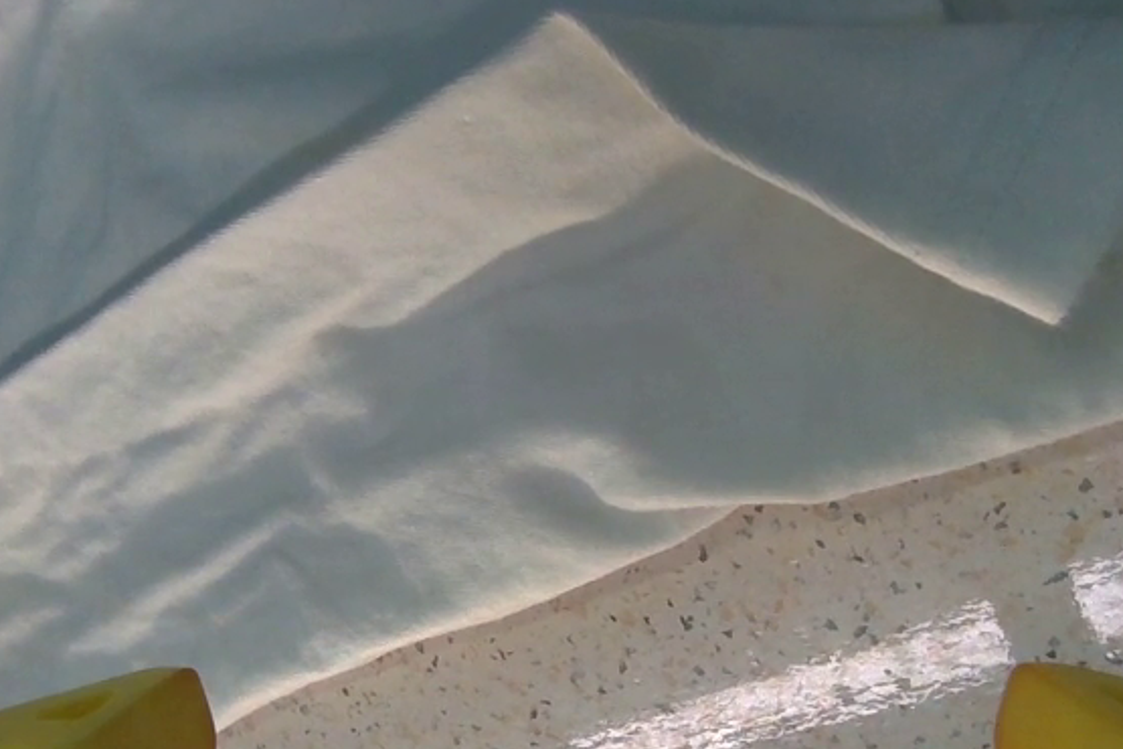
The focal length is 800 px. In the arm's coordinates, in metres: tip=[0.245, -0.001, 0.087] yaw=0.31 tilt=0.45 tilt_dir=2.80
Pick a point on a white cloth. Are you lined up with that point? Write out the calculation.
White cloth: at (405, 268)
Spot straight below the gripper: (721, 532)
Gap right in the picture: about -0.070 m
Gap up in the picture: about 0.051 m
Picture right, in the arm's axes = (cos(yaw), sin(yaw)) = (cos(0.31), sin(0.31)) = (0.952, 0.305)
Picture up, in the arm's axes = (-sin(yaw), cos(yaw)) = (-0.305, 0.952)
Move = gap right * picture right + gap up * picture up = -0.070 * (0.952, 0.305) + 0.051 * (-0.305, 0.952) = (-0.082, 0.027) m
New position = tip + move = (0.245, -0.001) + (-0.082, 0.027) = (0.163, 0.026) m
Distance to move = sqrt((-0.082)^2 + 0.027^2) = 0.086 m
Lined up (within 0.02 m)? 0.086 >= 0.02, so no
